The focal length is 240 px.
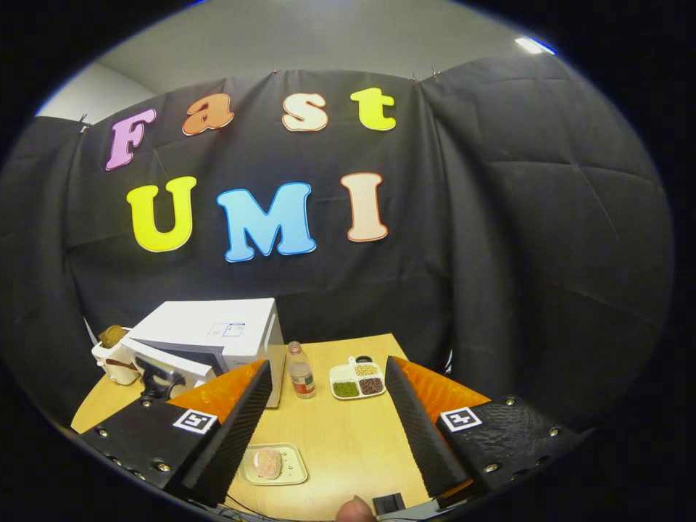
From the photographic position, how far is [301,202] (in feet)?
2.516

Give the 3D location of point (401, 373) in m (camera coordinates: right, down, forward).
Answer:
(0.033, 0.075, 0.121)

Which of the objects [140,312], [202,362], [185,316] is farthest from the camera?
[140,312]

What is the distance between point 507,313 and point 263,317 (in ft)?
2.375

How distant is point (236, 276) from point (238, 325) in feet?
1.006

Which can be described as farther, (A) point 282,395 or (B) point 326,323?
(B) point 326,323

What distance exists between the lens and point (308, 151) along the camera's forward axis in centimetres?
75.2

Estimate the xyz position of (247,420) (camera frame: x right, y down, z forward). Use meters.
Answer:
(-0.047, 0.089, 0.081)

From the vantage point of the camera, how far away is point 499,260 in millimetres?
647

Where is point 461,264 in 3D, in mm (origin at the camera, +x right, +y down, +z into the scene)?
(407, 14, 761)

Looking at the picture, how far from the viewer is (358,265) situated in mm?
838

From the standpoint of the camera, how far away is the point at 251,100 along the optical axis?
661 millimetres

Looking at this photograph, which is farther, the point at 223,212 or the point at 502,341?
the point at 223,212

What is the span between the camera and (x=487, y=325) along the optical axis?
646 millimetres

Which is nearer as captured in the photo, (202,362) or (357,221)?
(202,362)

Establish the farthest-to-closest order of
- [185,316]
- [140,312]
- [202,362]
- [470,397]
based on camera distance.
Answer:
[140,312]
[185,316]
[202,362]
[470,397]

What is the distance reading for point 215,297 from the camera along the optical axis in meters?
0.736

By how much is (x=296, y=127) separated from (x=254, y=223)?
1.487ft

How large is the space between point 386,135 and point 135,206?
3.498 ft

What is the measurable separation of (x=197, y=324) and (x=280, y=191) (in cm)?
54.9

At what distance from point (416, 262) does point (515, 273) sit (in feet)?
1.277

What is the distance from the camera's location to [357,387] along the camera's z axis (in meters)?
0.551

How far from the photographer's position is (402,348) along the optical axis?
918 millimetres
